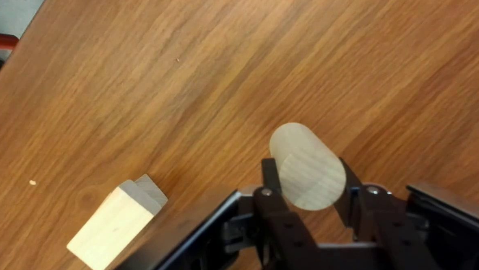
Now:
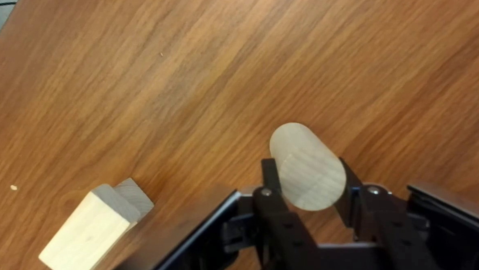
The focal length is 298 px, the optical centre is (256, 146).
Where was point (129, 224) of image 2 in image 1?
[152, 216]
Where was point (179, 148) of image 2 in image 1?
[193, 146]
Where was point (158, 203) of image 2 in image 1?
[172, 197]
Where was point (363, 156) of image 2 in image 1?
[361, 156]
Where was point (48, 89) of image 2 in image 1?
[69, 90]
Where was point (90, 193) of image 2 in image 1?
[118, 187]
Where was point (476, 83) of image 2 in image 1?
[462, 92]
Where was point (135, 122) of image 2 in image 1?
[151, 122]
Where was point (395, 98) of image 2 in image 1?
[391, 103]
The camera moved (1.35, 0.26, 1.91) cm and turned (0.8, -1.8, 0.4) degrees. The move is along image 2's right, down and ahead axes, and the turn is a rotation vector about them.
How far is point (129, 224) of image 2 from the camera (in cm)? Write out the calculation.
Match in image 1: (152, 216)
Lens distortion: small
Corrected for the turn = (152, 216) rotated by (-0.8, 1.8, -0.4) degrees = (163, 220)
Shift in x = 163 - 129 = 34 px
Pixels from centre = 163 - 256 = -93 px
Depth = (focal length * move right - pixels from centre * move ahead) / shift = (298 * 1.35 - (-93) * 1.91) / 34 = (402.3 - (-177.63)) / 34 = 579.93 / 34 = 17.1 cm
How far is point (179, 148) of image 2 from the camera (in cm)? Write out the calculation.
Match in image 1: (193, 146)
Lens distortion: small
Corrected for the turn = (193, 146) rotated by (-0.8, 1.8, -0.4) degrees = (203, 151)
Shift in x = 203 - 179 = 24 px
Pixels from centre = 203 - 256 = -53 px
Depth = (focal length * move right - pixels from centre * move ahead) / shift = (298 * 1.35 - (-53) * 1.91) / 24 = (402.3 - (-101.23)) / 24 = 503.53 / 24 = 21.0 cm
